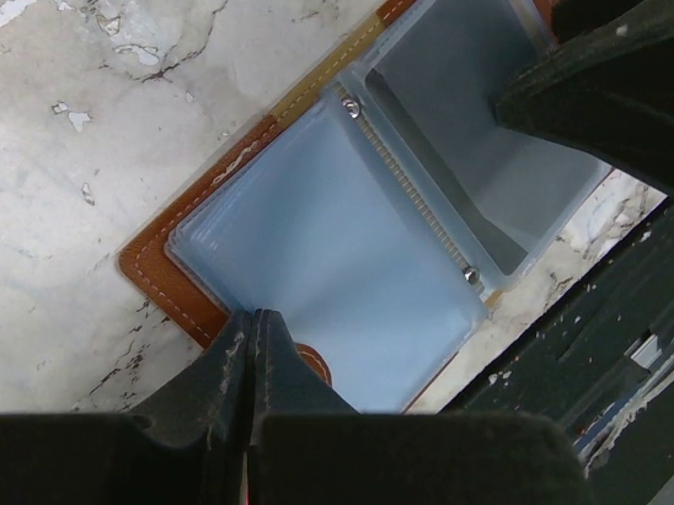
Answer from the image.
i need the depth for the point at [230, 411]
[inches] 3.0 inches
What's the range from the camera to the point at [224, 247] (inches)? 5.6 inches
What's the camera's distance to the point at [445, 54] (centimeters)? 16.4 centimeters
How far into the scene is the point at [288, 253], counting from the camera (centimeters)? 15.0 centimeters
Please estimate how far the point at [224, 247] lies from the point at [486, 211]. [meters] 0.088 meters
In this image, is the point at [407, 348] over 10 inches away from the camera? no
